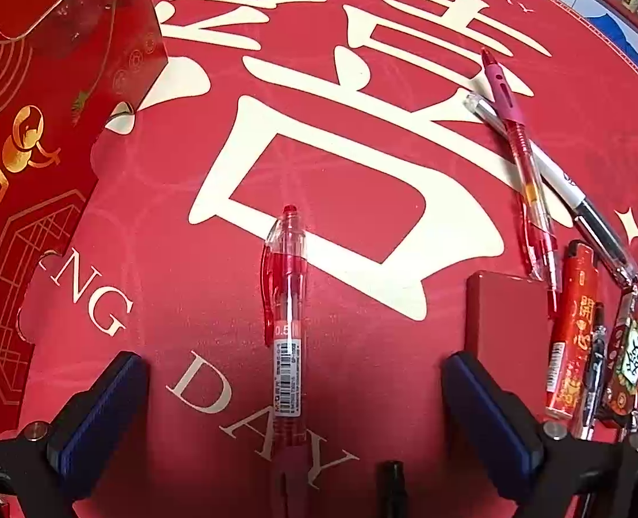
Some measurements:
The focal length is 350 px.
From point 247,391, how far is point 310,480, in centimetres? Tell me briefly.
distance from point 247,391 to point 310,480 is roughly 3.7 cm
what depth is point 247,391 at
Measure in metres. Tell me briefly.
Point 247,391 is at a depth of 0.108 m.
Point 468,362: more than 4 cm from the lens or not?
yes
